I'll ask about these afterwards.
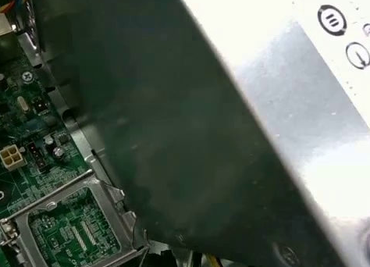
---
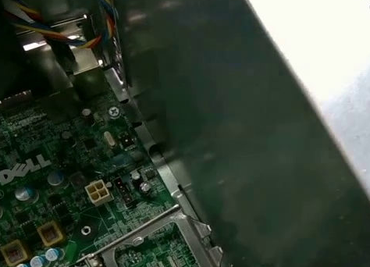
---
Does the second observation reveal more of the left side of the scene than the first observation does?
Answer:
yes
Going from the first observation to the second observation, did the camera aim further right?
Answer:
no
